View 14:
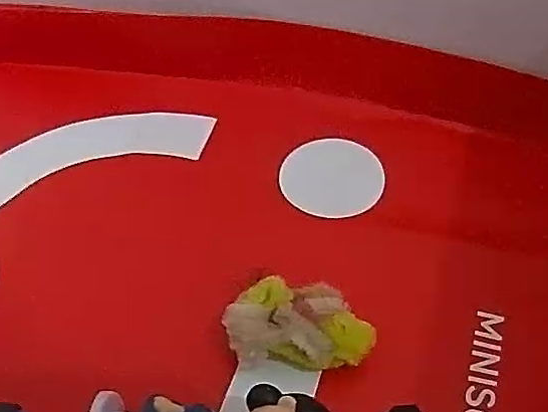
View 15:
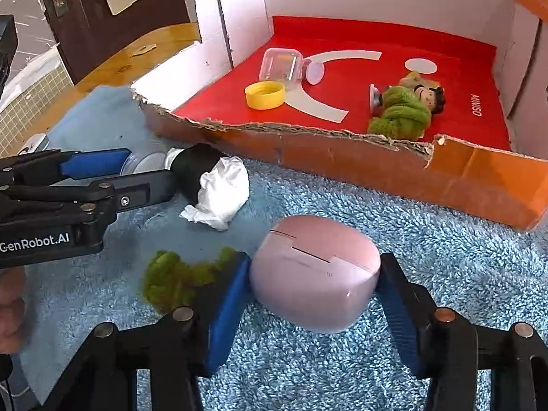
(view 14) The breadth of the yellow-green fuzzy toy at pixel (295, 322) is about 0.8 inches.
